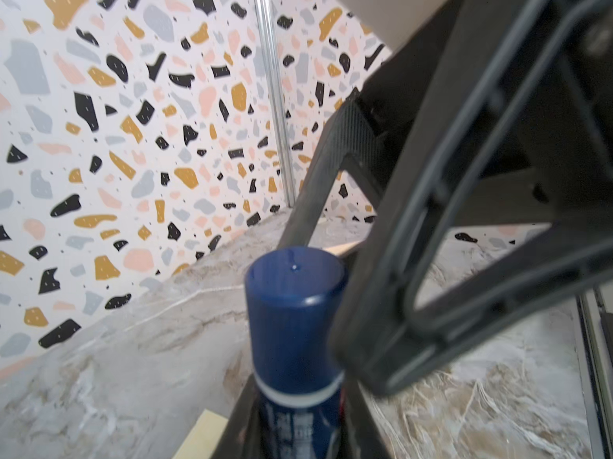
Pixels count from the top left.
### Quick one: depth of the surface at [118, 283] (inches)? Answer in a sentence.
The surface at [118, 283] has a depth from the camera of 21.6 inches.

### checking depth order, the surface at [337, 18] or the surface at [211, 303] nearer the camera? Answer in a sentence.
When the surface at [337, 18] and the surface at [211, 303] are compared by distance to the camera, the closer is the surface at [211, 303].

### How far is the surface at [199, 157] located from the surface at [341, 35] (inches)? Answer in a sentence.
The surface at [199, 157] and the surface at [341, 35] are 17.5 inches apart.

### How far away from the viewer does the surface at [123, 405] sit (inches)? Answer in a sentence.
Along the camera's viewing axis, the surface at [123, 405] is 13.7 inches out.

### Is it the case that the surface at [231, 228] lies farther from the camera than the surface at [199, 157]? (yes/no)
yes

